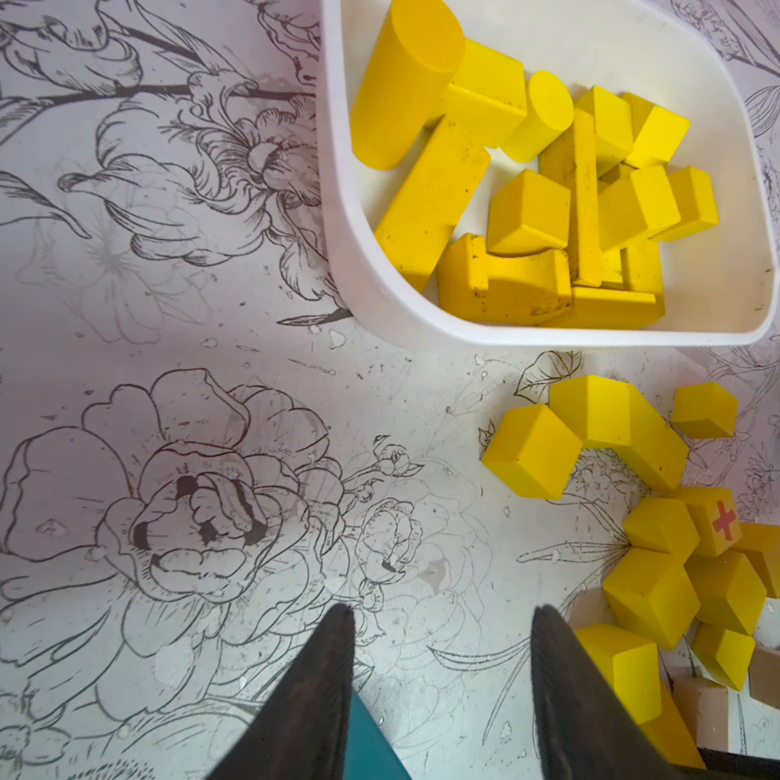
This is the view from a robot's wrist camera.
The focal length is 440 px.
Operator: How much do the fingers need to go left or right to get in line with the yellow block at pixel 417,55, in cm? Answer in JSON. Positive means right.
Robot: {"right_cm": -1.0}
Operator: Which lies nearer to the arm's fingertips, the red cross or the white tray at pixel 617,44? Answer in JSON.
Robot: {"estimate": "red cross"}
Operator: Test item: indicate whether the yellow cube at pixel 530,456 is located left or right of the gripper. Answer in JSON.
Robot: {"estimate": "right"}
